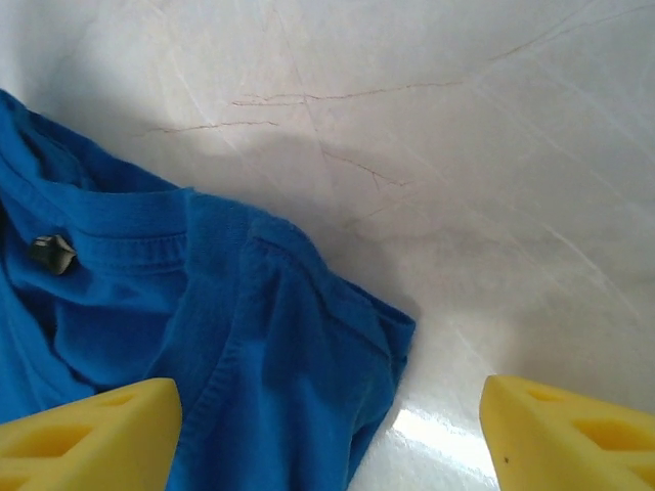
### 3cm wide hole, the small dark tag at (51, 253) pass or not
Yes.

